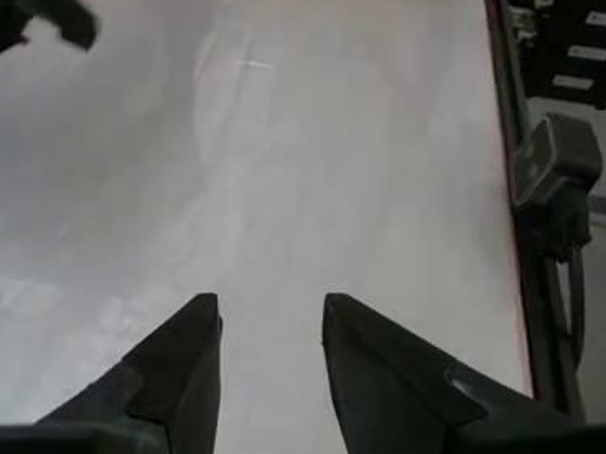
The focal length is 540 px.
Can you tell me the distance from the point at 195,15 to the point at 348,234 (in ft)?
0.815

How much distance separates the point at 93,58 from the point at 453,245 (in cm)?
28.8

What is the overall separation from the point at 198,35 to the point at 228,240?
0.679ft

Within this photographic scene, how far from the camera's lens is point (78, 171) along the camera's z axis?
0.314 metres

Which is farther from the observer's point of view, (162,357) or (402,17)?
(402,17)

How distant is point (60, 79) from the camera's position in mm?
365

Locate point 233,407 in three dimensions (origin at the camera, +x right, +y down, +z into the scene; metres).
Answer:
(-0.032, 0.082, 0.240)

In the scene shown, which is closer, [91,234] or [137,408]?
[137,408]

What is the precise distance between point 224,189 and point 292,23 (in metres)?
0.197

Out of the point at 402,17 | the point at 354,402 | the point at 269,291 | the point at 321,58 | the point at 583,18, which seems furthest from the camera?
the point at 583,18

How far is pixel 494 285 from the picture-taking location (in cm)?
30.9

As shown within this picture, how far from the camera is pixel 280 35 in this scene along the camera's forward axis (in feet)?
1.429

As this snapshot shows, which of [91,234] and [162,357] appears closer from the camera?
[162,357]

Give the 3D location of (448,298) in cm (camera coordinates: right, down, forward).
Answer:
(7.6, 3.8, 29.9)

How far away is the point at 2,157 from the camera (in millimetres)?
311

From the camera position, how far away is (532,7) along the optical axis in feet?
2.306

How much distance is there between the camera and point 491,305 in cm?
30.1

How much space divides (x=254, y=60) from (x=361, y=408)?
36.3cm

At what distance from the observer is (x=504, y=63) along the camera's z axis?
17.77 inches

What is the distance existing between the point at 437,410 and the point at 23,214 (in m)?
0.285

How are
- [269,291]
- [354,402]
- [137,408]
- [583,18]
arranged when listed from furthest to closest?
1. [583,18]
2. [269,291]
3. [354,402]
4. [137,408]

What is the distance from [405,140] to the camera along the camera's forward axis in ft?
1.233

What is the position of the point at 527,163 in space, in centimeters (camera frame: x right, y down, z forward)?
(13.1, -3.8, 33.9)
